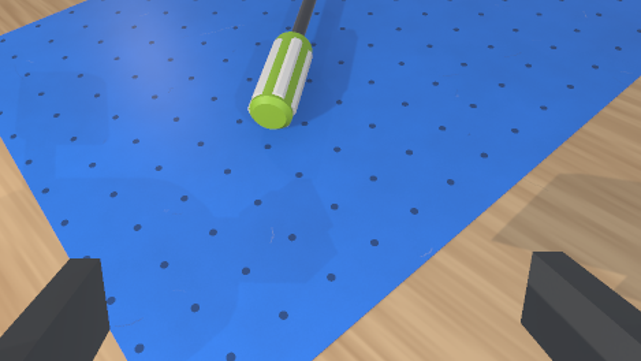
> Which one is closer to the lens, the spot at pixel (217, 326) or the spot at pixel (155, 167), in this image?
the spot at pixel (217, 326)
> From where the camera stands, is the spot at pixel (432, 302) or the screwdriver located at (286, 70) closer?
the spot at pixel (432, 302)
> Which sits further from the lens, the spot at pixel (202, 111) or the spot at pixel (231, 242)?
the spot at pixel (202, 111)
> How much distance separates the camera from the spot at pixel (235, 290)?
20.9cm
